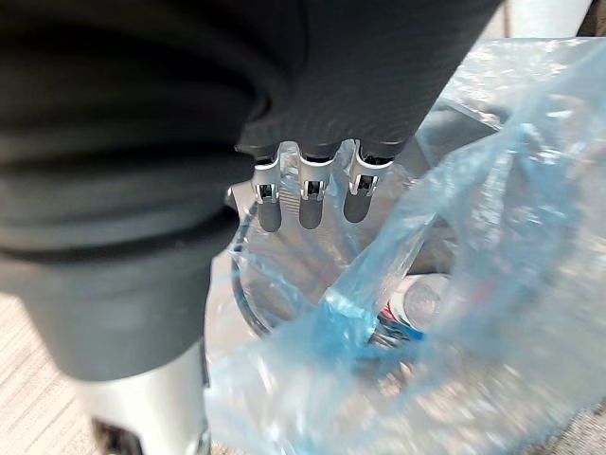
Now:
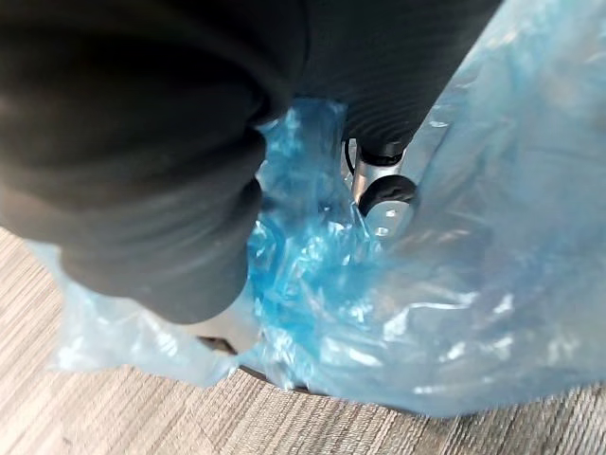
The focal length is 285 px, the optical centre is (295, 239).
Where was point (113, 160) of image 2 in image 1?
on the gripper
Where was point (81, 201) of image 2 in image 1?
on the gripper
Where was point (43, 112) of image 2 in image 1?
on the gripper
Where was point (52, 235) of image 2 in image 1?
on the gripper
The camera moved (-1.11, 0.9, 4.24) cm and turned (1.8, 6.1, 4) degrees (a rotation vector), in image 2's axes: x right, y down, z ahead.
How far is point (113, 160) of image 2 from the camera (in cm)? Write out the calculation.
Match in image 1: it moves with the camera, so can't triangulate
Estimated depth ≈ 5.0 cm
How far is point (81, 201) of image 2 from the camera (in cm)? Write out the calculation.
Match in image 1: it moves with the camera, so can't triangulate
Estimated depth ≈ 5.1 cm
